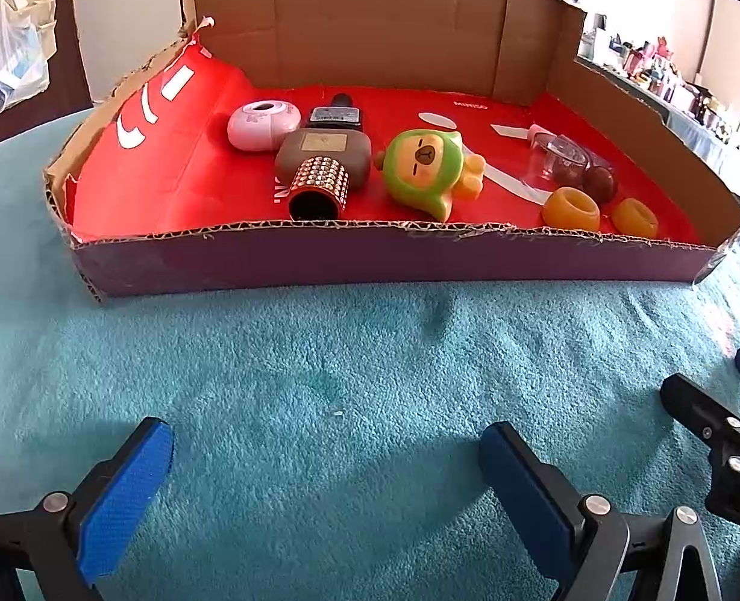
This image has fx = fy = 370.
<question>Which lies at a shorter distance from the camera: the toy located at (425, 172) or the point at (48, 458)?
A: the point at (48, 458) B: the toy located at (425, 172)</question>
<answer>A</answer>
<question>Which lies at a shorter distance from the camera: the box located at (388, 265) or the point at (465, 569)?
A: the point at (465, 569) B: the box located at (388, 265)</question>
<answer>A</answer>
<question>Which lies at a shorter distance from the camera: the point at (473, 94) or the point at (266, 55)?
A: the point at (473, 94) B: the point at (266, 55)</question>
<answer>B</answer>
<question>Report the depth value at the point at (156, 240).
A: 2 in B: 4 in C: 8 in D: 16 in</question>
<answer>B</answer>
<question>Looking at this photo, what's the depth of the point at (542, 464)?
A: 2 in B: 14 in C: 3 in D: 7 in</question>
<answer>C</answer>
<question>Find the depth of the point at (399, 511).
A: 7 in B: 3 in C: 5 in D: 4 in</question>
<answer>D</answer>
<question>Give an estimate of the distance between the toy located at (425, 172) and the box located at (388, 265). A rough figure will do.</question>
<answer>2 in</answer>
